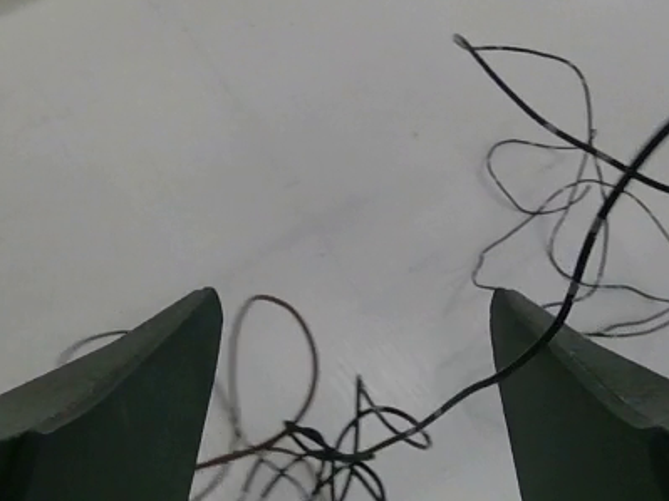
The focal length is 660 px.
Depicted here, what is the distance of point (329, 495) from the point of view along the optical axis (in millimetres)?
299

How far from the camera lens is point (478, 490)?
12.47 inches

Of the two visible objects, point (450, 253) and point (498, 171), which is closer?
point (450, 253)

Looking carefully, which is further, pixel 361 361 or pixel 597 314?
pixel 597 314

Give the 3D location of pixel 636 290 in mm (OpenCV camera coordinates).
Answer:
(179, 24, 384)

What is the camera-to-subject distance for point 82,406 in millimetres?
86

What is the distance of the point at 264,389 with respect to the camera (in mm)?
310

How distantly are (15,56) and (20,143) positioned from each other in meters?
0.05

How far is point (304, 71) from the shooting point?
0.39m

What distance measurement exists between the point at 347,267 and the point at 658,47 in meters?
0.31

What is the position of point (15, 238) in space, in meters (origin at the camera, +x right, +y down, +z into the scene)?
(-0.147, -0.006, 0.308)

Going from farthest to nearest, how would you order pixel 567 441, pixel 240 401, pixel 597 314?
1. pixel 597 314
2. pixel 240 401
3. pixel 567 441

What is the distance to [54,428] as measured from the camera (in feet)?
0.25

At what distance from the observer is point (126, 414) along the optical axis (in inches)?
3.93

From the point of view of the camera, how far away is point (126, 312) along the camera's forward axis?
1.010 feet

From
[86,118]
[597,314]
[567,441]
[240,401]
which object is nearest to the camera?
[567,441]

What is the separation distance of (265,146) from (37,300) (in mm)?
138

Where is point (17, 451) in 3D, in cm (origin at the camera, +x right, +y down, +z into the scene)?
(-3.3, 2.1, 7.0)

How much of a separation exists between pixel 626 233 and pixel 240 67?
25.3 cm

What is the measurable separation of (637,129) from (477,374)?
0.22 meters

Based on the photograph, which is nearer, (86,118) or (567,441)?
(567,441)

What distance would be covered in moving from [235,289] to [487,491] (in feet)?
0.51

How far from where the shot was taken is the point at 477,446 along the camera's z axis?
12.77 inches
